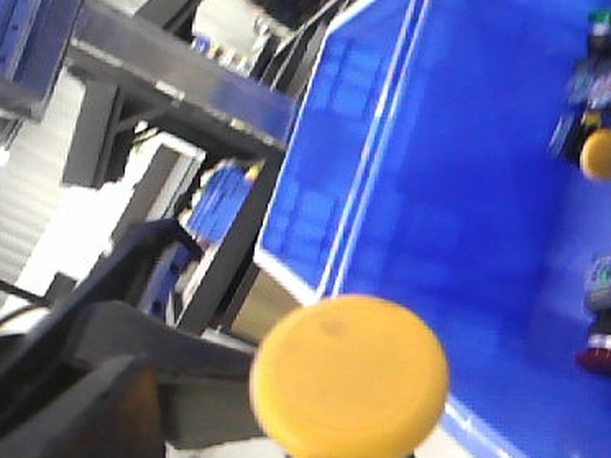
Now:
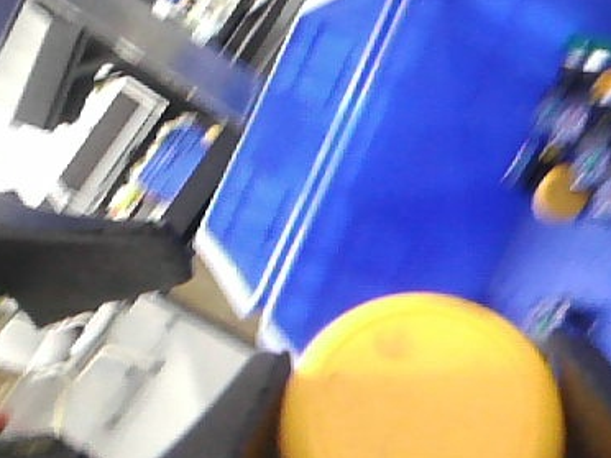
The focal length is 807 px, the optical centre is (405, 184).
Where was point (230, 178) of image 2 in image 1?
[279, 196]
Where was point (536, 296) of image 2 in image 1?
[593, 254]
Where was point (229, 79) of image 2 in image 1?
[268, 103]
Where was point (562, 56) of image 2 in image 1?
[589, 26]
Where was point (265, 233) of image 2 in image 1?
[319, 244]
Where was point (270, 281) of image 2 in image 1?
[332, 279]
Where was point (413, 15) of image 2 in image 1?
[439, 5]
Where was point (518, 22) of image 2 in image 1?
out of view
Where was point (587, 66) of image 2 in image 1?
out of view
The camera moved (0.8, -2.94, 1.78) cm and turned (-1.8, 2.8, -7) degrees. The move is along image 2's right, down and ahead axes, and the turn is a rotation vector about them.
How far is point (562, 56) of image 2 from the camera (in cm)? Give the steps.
Same point in image 1: (589, 26)
Lens distortion: small
With the camera's turn undone = (589, 26) rotated by (1.8, -2.8, 7) degrees = (568, 23)
Shift in y = 23 - 56 = -33 px
Pixels from centre = 23 - 184 = -161 px
Depth = (focal length · move down - pixels from centre · move ahead) / shift = (807 · (-2.94) - (-161) · 1.78) / (-33) = (-2372.58 - (-286.58)) / (-33) = -2086 / (-33) = 63.2 cm
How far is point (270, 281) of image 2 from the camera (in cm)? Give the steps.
Same point in image 1: (332, 279)
Lens distortion: small
With the camera's turn undone = (332, 279) rotated by (1.8, -2.8, 7) degrees = (283, 242)
Shift in y = 242 - 281 = -39 px
Pixels from centre = 242 - 184 = 58 px
Depth = (focal length · move down - pixels from centre · move ahead) / shift = (807 · (-2.94) - 58 · 1.78) / (-39) = (-2372.58 - 103.24) / (-39) = -2475.82 / (-39) = 63.5 cm
